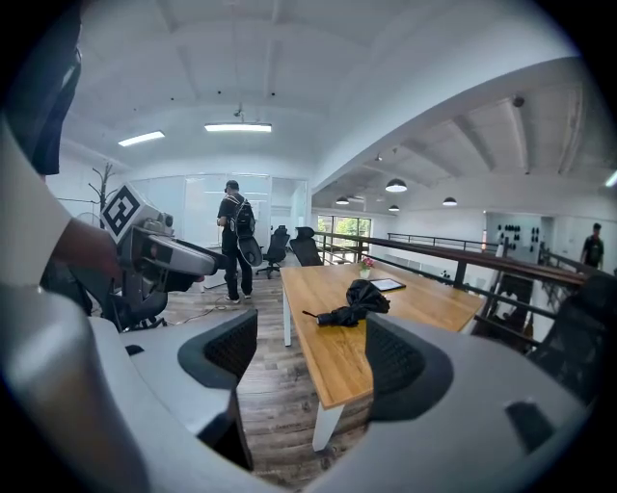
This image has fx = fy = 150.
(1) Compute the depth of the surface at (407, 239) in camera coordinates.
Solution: Roughly 20.1 feet from the viewpoint.
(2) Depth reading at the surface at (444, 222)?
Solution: Its depth is about 14.2 feet.
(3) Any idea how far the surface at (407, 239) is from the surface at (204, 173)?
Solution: My estimate is 26.2 feet.
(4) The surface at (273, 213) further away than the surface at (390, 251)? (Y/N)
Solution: N.
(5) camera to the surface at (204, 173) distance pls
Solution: Estimated at 9.5 feet.
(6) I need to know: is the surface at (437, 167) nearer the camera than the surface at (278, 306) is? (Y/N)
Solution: N.
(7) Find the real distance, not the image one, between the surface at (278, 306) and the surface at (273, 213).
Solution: Somewhere around 9.4 feet.
